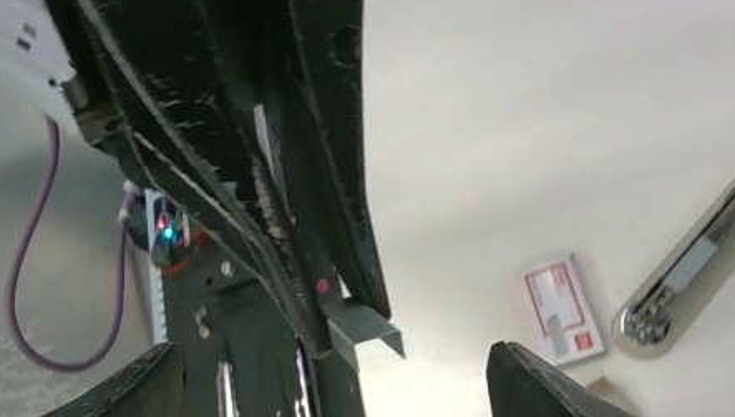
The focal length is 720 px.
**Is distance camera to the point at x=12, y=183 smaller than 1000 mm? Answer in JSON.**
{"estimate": true}

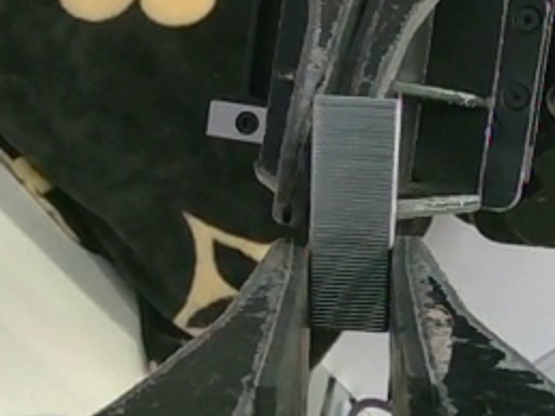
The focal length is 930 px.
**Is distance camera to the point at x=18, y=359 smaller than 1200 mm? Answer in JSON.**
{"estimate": true}

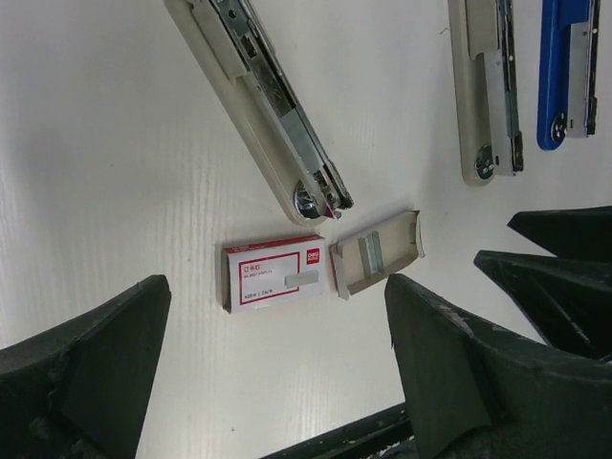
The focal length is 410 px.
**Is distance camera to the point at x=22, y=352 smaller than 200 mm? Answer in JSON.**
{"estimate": true}

